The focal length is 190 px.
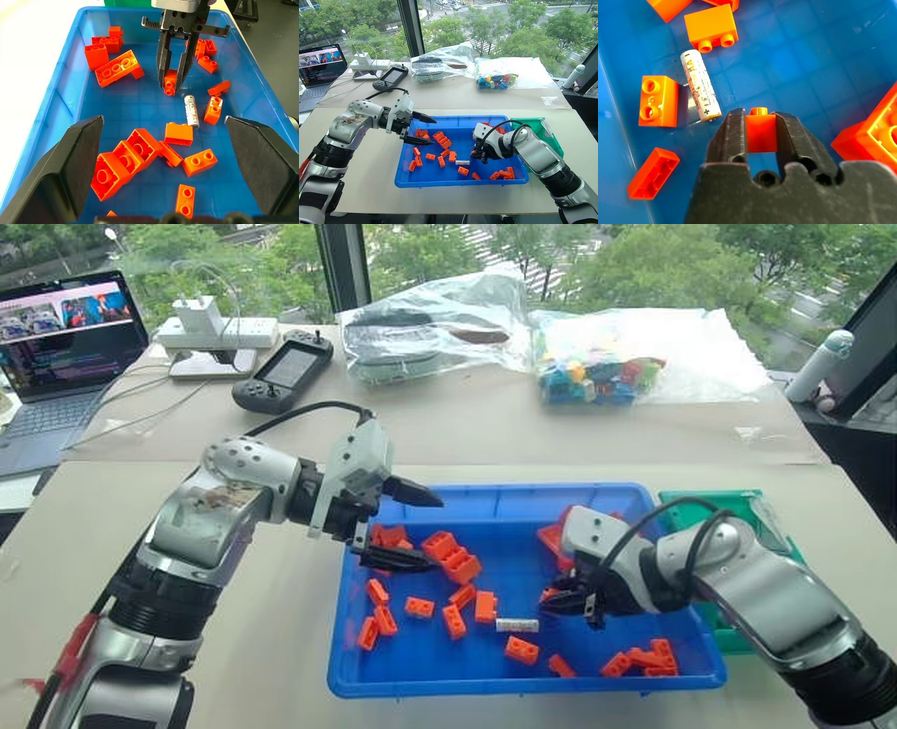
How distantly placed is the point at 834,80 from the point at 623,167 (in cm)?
14.5

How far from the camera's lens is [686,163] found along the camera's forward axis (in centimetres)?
12.0

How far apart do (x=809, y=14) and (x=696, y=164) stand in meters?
0.13

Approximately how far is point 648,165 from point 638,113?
1.62 inches

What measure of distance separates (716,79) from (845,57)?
0.289ft

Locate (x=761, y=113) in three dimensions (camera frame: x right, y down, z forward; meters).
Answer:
(0.009, 0.001, 0.103)

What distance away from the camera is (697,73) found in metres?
0.12

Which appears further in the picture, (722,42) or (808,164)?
(722,42)

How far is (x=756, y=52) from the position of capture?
128 mm

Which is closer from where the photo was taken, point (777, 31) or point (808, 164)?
point (808, 164)

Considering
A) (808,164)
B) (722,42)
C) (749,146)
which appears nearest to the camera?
(808,164)

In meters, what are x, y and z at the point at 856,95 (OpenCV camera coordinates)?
(0.072, -0.010, 0.119)

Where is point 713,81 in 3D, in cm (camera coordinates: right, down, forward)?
(-2.2, -2.1, 12.7)

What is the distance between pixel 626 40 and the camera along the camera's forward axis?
135mm

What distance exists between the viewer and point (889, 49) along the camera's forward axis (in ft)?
0.40

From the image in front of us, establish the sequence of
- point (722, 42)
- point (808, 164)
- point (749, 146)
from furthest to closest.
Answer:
point (722, 42) > point (749, 146) > point (808, 164)

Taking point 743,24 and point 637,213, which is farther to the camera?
point 743,24

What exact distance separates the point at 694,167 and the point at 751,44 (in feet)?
0.30

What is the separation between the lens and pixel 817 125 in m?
0.12

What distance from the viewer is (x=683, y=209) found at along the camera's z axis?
11.6cm

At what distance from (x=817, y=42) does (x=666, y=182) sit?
0.453ft

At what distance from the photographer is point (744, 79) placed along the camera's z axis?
0.413 ft

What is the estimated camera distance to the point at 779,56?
0.13 meters
